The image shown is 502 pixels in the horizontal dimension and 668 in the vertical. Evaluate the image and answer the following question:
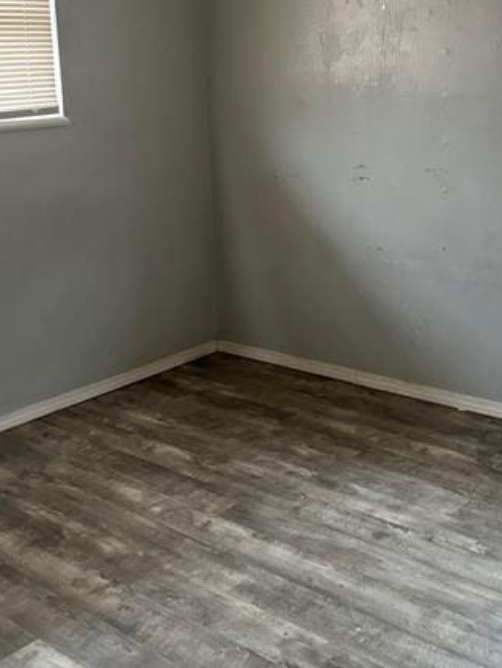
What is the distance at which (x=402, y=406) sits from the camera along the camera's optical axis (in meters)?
3.49

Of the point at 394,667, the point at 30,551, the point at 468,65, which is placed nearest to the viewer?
the point at 394,667

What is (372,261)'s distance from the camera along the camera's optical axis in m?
3.57

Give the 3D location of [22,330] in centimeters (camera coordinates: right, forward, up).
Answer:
(-89, 335, 2)

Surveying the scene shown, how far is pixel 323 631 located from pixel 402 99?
2.00m

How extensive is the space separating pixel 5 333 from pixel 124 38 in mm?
1321

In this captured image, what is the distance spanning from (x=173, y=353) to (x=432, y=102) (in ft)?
5.33

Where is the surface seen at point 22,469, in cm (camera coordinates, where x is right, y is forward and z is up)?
(-79, 301, -46)

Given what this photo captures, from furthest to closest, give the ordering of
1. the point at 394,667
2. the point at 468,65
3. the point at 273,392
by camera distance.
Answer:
the point at 273,392
the point at 468,65
the point at 394,667

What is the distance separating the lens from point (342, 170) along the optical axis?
11.7 ft

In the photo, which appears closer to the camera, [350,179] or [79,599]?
[79,599]

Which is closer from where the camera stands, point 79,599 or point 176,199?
point 79,599

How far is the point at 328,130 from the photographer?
3.55 metres

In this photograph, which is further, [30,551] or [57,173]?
[57,173]

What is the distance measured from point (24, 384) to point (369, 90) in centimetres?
179

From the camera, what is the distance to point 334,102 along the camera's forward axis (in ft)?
11.5

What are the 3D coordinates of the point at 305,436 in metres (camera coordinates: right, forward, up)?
(0.19, 3.25, -0.37)

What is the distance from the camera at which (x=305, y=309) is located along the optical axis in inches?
152

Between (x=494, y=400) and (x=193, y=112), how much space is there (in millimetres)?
1787

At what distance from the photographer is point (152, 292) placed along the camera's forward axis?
387cm

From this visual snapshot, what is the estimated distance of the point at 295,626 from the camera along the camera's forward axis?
218cm

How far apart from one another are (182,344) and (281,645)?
210cm

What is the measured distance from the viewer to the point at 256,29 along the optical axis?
3654 mm
